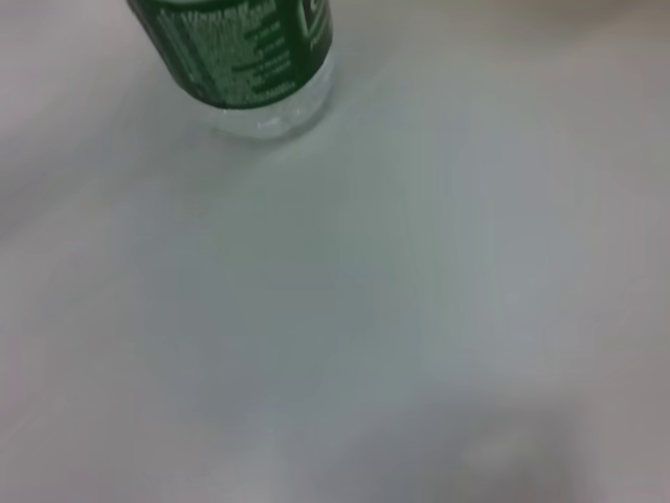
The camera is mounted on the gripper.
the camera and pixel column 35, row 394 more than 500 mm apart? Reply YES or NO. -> NO
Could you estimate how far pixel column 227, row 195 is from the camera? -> Roughly 234 mm from the viewpoint.
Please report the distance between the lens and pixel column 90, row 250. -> 232 mm from the camera.
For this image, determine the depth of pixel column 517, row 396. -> 202 mm or so.
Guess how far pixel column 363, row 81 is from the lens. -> Around 246 mm.
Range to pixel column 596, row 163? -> It's 225 mm away.
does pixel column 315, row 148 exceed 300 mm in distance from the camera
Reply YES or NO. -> NO
